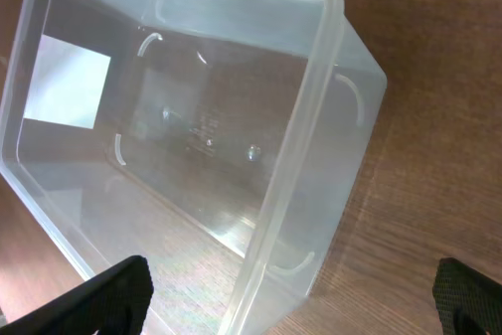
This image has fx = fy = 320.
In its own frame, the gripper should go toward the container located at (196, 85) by 3.5 inches left and 0.2 inches up.
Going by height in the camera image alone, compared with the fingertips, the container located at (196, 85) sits higher.
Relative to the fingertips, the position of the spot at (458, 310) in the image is lower.
